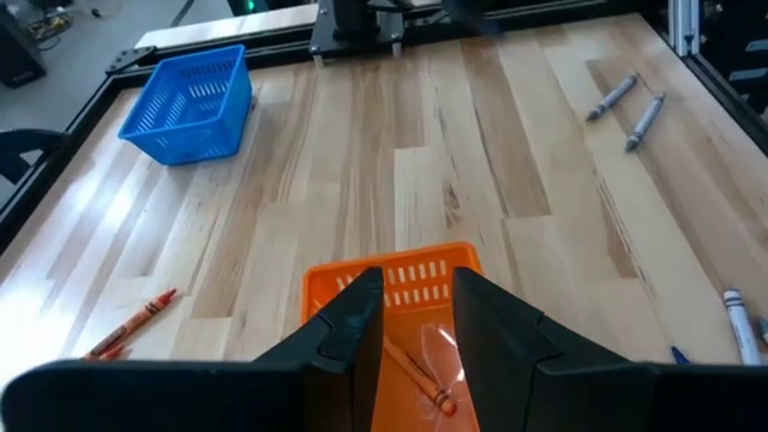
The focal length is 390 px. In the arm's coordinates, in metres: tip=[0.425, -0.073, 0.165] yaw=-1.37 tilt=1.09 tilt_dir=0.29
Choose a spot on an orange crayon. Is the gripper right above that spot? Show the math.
Orange crayon: at (423, 382)
Spot straight below the gripper: below the picture
Offset right in the picture ~ -0.015 m
Offset up in the picture ~ 0.031 m
Picture right, in the arm's axes = (cos(yaw), sin(yaw)) = (cos(-1.37), sin(-1.37)) = (0.199, -0.980)
Picture up, in the arm's axes = (-sin(yaw), cos(yaw)) = (0.980, 0.199)
Move = offset right * picture right + offset up * picture up = -0.015 * (0.199, -0.980) + 0.031 * (0.980, 0.199) = (0.027, 0.021) m
New position = tip + move = (0.425, -0.073) + (0.027, 0.021) = (0.452, -0.052) m
Length of the move = sqrt(0.027**2 + 0.021**2) = 0.034 m
Lined up (within 0.02 m)? 0.034 >= 0.02, so no
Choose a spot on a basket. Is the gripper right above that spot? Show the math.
Basket: at (395, 274)
Spot straight below the gripper: below the picture
Offset right in the picture ~ -0.026 m
Offset up in the picture ~ 0.089 m
Picture right, in the arm's axes = (cos(yaw), sin(yaw)) = (cos(-1.37), sin(-1.37)) = (0.199, -0.980)
Picture up, in the arm's axes = (-sin(yaw), cos(yaw)) = (0.980, 0.199)
Move = offset right * picture right + offset up * picture up = -0.026 * (0.199, -0.980) + 0.089 * (0.980, 0.199) = (0.082, 0.043) m
New position = tip + move = (0.425, -0.073) + (0.082, 0.043) = (0.507, -0.030) m
Length of the move = sqrt(0.082**2 + 0.043**2) = 0.093 m
Lined up (within 0.02 m)? 0.093 >= 0.02, so no
